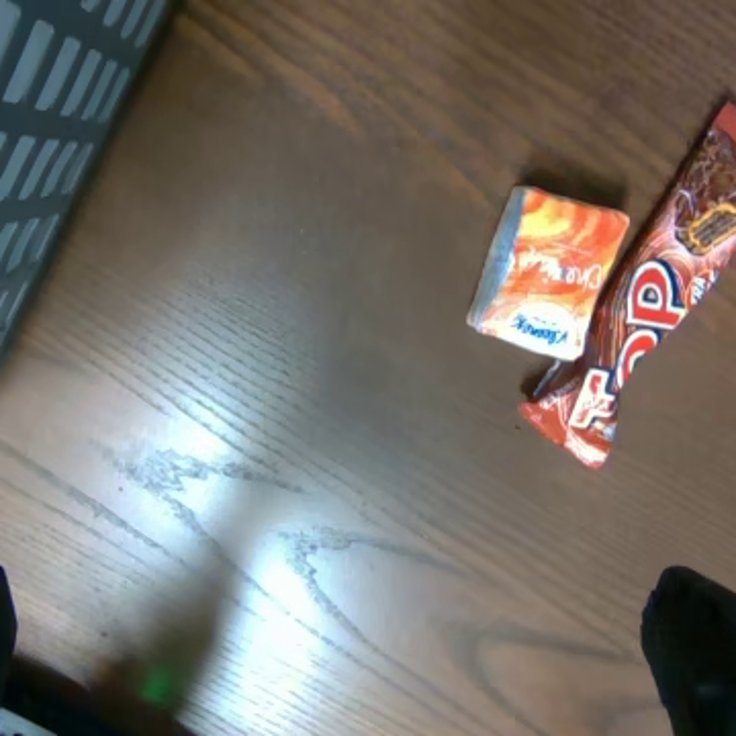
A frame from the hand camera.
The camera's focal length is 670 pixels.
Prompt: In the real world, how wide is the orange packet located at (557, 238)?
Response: Roughly 5.4 cm

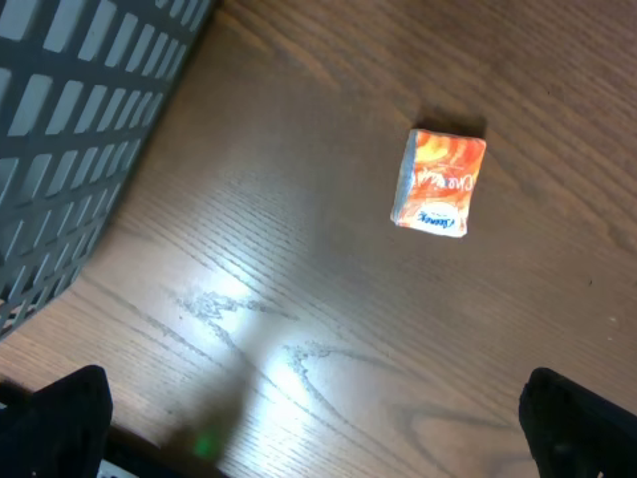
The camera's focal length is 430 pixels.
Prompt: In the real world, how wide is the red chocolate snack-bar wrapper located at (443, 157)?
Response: Roughly 5.6 cm

